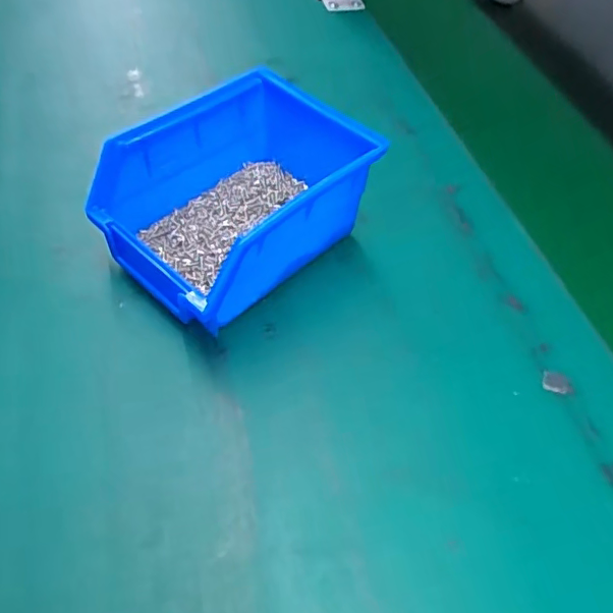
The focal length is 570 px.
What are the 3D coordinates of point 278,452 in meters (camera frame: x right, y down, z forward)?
(-0.014, 0.074, 0.286)

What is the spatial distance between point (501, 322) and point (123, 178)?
0.237m

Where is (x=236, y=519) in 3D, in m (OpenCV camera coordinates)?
(-0.032, 0.098, 0.260)

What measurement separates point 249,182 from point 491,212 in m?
0.171

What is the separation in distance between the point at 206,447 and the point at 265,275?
3.85 inches

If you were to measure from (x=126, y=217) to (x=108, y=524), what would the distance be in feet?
0.575

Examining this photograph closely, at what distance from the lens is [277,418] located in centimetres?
29.9

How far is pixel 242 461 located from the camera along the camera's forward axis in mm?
280

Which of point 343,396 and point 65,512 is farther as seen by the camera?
point 343,396

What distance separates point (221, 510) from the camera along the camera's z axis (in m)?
0.262

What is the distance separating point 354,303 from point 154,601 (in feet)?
0.622

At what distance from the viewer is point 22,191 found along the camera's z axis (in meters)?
0.376

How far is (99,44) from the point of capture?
51.7 centimetres

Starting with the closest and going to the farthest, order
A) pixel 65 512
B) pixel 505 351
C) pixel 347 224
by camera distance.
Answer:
pixel 65 512 → pixel 505 351 → pixel 347 224

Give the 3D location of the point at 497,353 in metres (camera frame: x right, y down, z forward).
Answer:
(0.110, 0.027, 0.325)

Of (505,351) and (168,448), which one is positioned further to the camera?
(505,351)

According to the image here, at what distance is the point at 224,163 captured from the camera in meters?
0.376

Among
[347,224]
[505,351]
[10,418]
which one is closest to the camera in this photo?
[10,418]

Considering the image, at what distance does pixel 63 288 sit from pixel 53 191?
76mm

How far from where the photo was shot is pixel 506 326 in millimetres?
336

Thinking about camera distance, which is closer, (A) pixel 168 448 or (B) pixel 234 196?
(A) pixel 168 448

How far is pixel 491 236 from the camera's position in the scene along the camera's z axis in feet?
1.266

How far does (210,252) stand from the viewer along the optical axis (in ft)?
1.118
